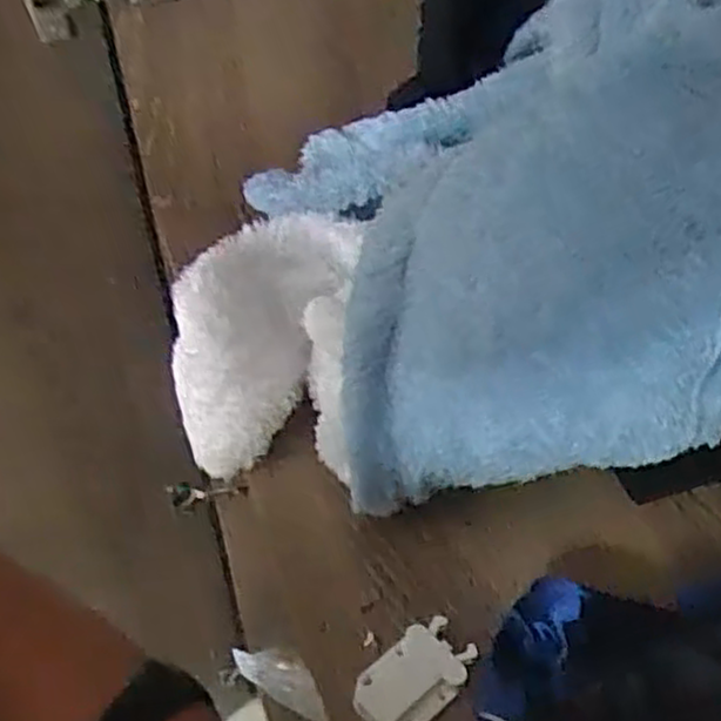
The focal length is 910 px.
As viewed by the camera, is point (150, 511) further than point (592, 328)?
Yes

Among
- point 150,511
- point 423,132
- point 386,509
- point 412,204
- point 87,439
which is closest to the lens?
point 412,204

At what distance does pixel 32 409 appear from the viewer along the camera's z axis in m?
0.750

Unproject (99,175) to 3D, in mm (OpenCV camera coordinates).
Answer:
(-182, -128, 665)

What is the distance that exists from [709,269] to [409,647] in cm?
24.9

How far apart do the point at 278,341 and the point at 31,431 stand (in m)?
0.303

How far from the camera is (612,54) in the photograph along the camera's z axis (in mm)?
437

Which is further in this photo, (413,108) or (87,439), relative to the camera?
(87,439)

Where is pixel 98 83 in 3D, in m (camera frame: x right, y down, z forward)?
(-0.168, -0.177, 0.617)

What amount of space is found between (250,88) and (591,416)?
360 millimetres

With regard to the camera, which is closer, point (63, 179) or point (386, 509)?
point (386, 509)

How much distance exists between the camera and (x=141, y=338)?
767mm

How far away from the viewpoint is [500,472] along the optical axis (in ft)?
1.572

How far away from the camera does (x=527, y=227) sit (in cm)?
41.1

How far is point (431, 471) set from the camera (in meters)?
0.475

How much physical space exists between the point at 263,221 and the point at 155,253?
0.156 meters

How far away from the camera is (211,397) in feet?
1.820

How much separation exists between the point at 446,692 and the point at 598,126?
292mm

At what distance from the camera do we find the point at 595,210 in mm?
401

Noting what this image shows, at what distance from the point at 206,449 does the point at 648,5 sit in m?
0.342

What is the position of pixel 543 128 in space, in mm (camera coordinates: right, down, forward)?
(85, -107, 427)

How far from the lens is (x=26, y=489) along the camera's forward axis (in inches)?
31.55

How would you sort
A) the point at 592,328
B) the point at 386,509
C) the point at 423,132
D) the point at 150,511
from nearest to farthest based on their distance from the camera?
the point at 592,328, the point at 386,509, the point at 423,132, the point at 150,511
